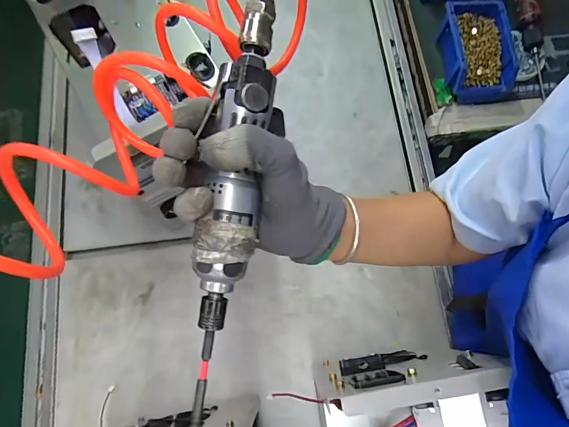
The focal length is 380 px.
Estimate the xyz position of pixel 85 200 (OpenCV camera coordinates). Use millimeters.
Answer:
(-332, -21, 650)

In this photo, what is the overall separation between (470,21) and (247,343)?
66.3 centimetres

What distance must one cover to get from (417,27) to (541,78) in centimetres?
24.6

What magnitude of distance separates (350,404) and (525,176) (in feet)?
0.737

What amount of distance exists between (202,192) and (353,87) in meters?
0.554

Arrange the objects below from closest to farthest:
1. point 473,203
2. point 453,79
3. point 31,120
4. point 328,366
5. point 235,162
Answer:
point 235,162 → point 473,203 → point 328,366 → point 453,79 → point 31,120

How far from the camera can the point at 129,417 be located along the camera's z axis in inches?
22.14

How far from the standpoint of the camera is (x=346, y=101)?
2.283 feet

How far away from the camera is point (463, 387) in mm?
304

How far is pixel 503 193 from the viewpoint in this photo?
0.295m

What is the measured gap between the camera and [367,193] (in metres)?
0.653

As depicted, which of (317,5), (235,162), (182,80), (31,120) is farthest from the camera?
(31,120)

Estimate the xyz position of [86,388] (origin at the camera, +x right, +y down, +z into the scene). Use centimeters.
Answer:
(-29.5, 26.4, 57.6)

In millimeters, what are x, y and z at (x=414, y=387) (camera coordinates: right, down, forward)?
(108, 144, 307)

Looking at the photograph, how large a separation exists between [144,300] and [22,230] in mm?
245

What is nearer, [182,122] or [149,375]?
[182,122]

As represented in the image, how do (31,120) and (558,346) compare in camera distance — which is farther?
(31,120)

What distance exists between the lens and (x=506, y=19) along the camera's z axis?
24.90 inches

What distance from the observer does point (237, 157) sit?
23.2cm

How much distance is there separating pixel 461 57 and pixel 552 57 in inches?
9.66

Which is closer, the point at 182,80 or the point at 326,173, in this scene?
the point at 182,80

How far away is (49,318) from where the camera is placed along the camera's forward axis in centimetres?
61.0

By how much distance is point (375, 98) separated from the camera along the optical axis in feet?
2.291
